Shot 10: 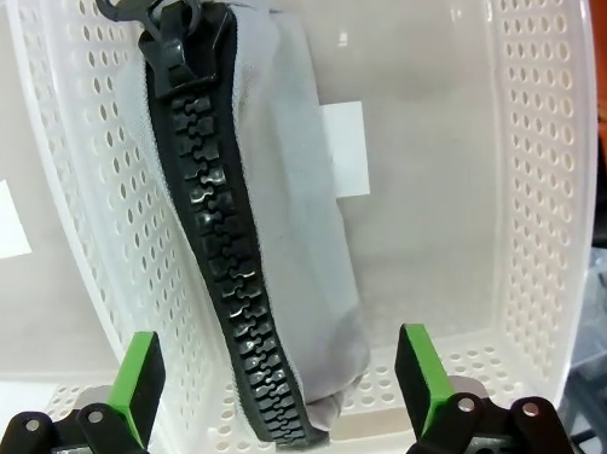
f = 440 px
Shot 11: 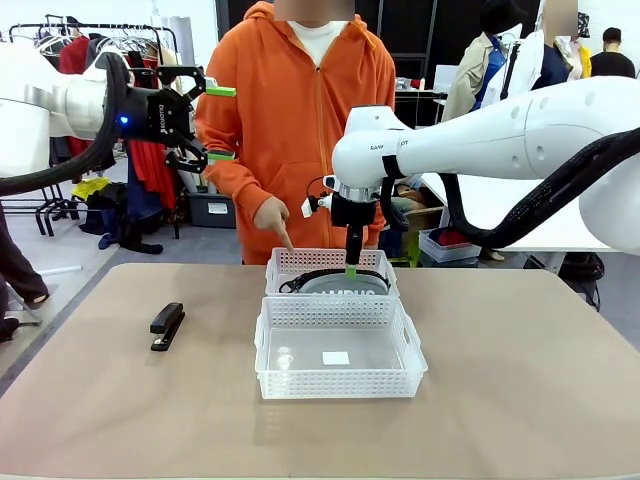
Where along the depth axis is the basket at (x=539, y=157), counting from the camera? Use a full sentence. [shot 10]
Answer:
The photo places the basket at (x=539, y=157) at a depth of 192 mm.
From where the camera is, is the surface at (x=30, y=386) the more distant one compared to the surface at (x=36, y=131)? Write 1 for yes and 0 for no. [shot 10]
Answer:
1
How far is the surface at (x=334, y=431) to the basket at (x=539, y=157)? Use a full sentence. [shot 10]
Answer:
From the surface at (x=334, y=431) to the basket at (x=539, y=157) it is 179 mm.
